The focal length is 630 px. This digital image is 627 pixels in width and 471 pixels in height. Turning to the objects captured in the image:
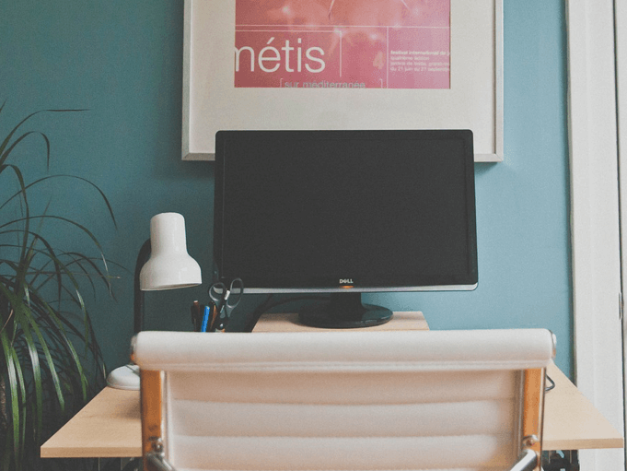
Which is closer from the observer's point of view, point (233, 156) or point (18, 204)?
point (233, 156)

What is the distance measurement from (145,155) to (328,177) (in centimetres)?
53

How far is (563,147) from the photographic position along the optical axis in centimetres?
159

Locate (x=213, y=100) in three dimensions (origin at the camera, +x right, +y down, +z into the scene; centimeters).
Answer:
(-25, -34, 163)

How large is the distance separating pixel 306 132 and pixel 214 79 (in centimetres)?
35

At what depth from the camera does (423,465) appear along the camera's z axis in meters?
0.76

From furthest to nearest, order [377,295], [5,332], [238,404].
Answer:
1. [377,295]
2. [5,332]
3. [238,404]

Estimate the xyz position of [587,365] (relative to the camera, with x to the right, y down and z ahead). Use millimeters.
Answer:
(708, 335, 1562)

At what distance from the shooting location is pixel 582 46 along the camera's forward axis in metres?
1.58

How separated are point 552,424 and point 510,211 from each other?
71cm

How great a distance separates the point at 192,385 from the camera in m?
0.77

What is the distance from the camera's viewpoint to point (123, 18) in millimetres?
1696

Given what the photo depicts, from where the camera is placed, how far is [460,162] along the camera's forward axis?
1399 millimetres

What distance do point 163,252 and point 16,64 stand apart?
0.78m

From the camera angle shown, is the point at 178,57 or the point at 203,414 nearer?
the point at 203,414

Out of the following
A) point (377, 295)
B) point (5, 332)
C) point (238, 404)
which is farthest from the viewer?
point (377, 295)

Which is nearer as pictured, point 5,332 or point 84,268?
point 5,332

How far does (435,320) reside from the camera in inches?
63.7

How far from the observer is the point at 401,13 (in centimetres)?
160

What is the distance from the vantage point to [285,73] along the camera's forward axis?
63.6 inches

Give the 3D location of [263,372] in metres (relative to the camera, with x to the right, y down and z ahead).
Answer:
(-0.05, 0.15, 0.72)

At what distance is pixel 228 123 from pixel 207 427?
99cm

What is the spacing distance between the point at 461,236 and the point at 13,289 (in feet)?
3.42
